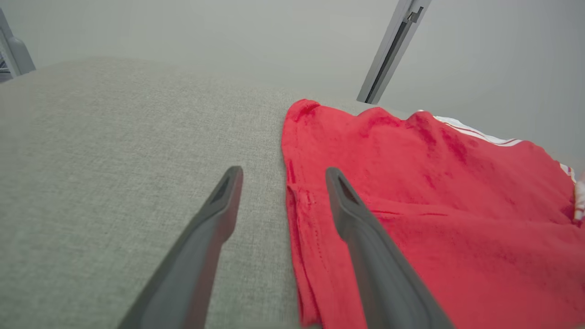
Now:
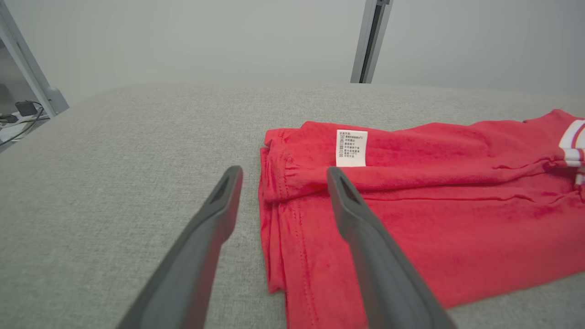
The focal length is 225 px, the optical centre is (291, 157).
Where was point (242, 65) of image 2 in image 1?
[245, 57]
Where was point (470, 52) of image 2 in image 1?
[481, 92]
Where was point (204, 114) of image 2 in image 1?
[193, 123]
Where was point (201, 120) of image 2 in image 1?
[189, 132]
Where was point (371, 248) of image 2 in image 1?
on the gripper
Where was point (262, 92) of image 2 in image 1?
[269, 103]
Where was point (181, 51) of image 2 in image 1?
[177, 27]
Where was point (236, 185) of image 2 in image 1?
on the gripper
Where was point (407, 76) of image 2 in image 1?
[415, 104]
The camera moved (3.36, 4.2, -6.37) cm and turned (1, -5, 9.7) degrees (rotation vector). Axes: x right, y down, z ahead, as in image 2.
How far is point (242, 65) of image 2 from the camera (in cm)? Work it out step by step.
In image 1: (245, 57)
Lens distortion: small
Corrected for the turn = (245, 57) rotated by (-1, 5, -9.7) degrees = (250, 71)
Shift in x = 250 - 242 = 8 px, too small to triangulate
Estimated depth: about 68.8 cm
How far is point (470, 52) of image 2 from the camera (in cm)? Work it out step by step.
In image 1: (481, 92)
Lens distortion: small
Corrected for the turn = (481, 92) rotated by (-1, 5, -9.7) degrees = (501, 56)
Shift in x = 501 - 470 = 31 px
Pixels from centre = 501 - 291 = 210 px
Depth = (focal length * move right - pixels from centre * move ahead) / shift = (225 * 3.36 - 210 * (-6.37)) / 31 = (756 - (-1337.7)) / 31 = 2093.7 / 31 = 67.5 cm
